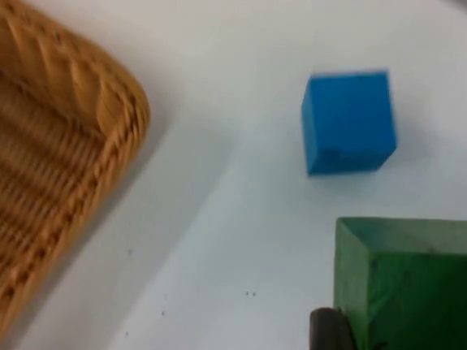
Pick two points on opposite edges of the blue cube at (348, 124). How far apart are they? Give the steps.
Actual span: about 6.5 cm
Edge pixels: (344, 73), (353, 171)
Span in the image = sqrt((353 - 344)^2 + (171 - 73)^2) = 98 px
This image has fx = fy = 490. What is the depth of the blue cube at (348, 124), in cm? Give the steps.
Depth = focal length * actual span / span in the image = 490 * 6.5 / 98 = 32.5 cm
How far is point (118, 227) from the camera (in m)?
0.333
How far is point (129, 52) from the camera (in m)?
0.360
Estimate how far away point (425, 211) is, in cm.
34.2
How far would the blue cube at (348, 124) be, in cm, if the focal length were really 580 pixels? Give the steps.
Depth = focal length * actual span / span in the image = 580 * 6.5 / 98 = 38.5 cm
